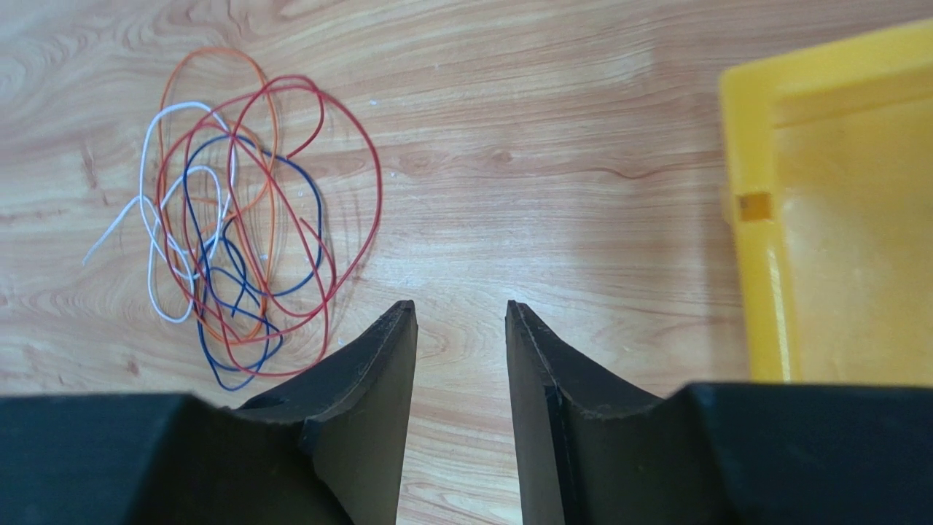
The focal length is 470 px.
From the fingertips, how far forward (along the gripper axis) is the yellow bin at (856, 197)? 41mm.
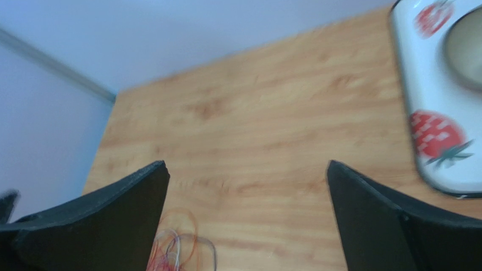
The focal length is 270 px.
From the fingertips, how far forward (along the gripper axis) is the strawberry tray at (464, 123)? 161mm.
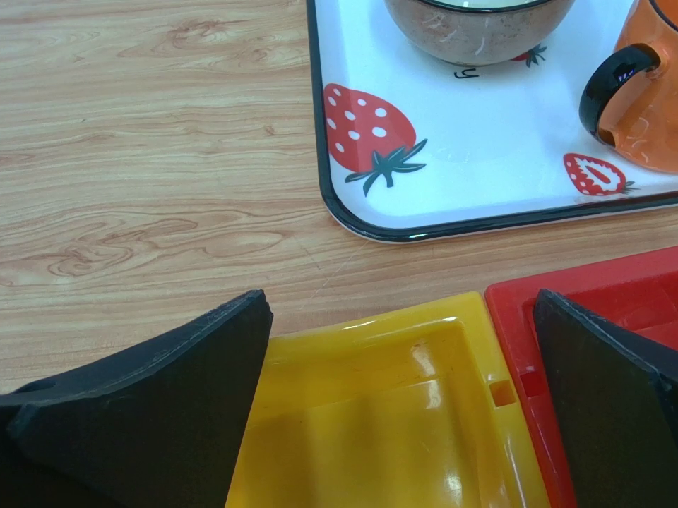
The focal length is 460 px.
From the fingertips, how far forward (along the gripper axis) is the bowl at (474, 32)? 174mm.
